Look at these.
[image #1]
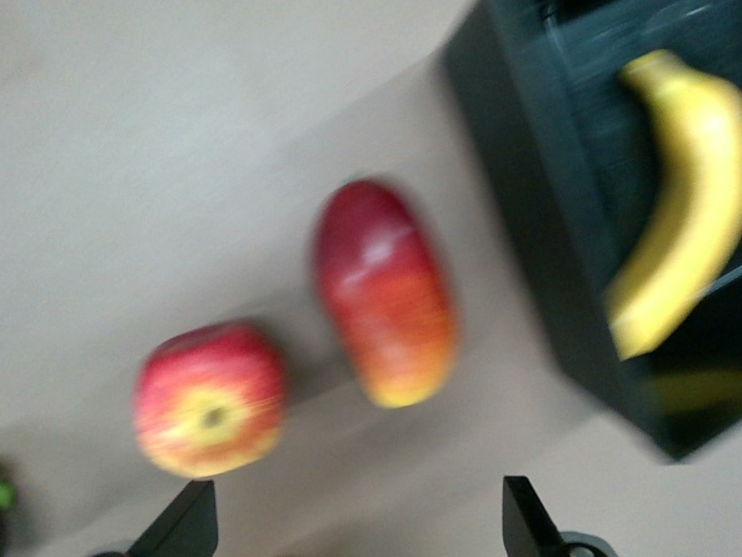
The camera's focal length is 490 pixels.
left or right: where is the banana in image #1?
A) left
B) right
B)
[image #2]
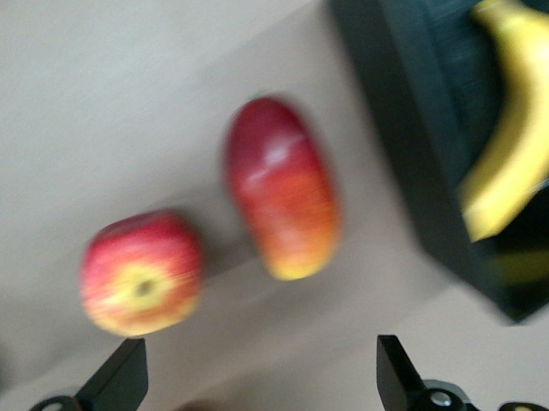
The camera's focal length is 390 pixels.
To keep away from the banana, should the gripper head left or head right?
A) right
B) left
B)
